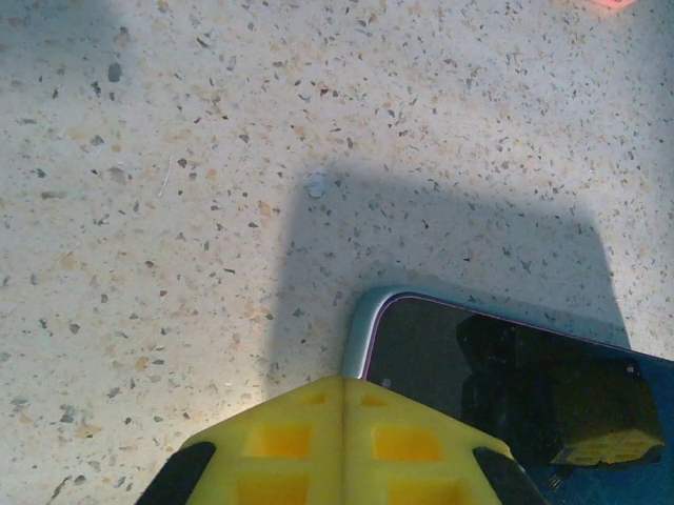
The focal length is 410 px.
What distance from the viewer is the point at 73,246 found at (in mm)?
103

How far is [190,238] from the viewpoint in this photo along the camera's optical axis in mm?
115

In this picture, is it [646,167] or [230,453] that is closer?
[230,453]

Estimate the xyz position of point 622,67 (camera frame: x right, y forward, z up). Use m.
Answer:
(0.143, 0.203, 0.092)

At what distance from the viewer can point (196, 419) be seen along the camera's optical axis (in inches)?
4.36

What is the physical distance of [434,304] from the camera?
0.430ft

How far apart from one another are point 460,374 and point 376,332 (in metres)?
0.036

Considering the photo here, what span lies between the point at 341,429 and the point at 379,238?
3.13 inches

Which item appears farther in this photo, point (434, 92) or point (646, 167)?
point (646, 167)

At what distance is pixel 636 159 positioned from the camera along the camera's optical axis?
0.200 metres

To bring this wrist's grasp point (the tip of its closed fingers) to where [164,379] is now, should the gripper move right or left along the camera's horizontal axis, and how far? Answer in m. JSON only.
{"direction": "left", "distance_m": 0.047}

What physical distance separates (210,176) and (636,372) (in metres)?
0.155

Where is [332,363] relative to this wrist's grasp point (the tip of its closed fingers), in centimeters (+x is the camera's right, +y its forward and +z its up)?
(-0.3, 3.5, -0.1)

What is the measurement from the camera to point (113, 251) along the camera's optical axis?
0.350 feet

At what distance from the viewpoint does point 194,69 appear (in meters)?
0.120

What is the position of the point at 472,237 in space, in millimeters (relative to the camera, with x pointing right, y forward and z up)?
(51, 155, 6)

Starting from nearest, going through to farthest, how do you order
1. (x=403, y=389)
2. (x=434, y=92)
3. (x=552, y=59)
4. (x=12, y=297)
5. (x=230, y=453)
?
1. (x=230, y=453)
2. (x=12, y=297)
3. (x=403, y=389)
4. (x=434, y=92)
5. (x=552, y=59)

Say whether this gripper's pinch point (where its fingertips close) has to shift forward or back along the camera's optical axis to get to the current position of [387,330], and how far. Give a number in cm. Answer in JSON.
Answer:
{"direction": "forward", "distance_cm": 3.2}

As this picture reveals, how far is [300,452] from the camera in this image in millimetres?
72

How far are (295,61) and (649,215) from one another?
18.6 cm

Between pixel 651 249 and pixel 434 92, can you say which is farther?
pixel 651 249

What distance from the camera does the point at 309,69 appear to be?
0.134 meters

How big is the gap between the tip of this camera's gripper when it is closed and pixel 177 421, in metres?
0.048

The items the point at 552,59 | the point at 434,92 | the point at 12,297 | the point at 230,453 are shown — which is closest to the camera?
the point at 230,453

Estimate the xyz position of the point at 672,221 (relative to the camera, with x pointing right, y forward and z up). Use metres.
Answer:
(0.171, 0.207, 0.016)

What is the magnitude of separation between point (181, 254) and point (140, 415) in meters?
0.043

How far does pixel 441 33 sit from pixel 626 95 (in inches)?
4.41
